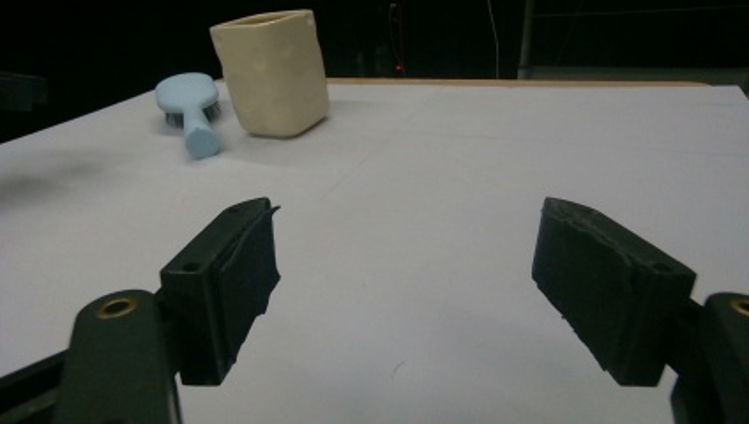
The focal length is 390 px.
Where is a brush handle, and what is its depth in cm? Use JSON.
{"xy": [202, 138], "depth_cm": 36.4}
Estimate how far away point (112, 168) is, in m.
0.380
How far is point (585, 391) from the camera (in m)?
0.141
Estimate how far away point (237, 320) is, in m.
0.076
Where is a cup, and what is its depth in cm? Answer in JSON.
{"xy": [265, 46], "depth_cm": 33.5}
